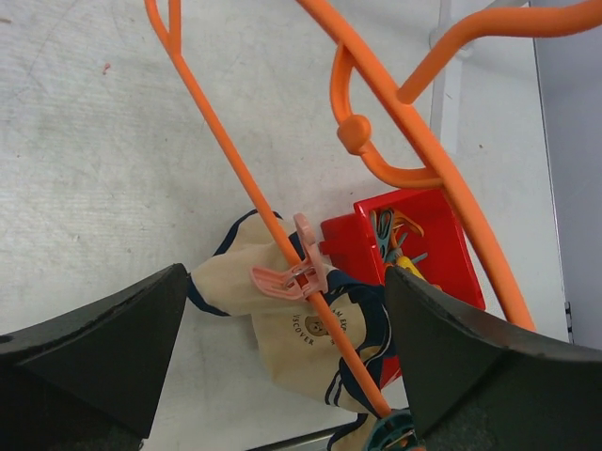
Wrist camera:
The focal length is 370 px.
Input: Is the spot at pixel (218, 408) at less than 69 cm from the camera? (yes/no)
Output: Yes.
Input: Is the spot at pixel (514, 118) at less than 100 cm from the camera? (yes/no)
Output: Yes.
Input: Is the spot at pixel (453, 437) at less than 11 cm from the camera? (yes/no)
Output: Yes.
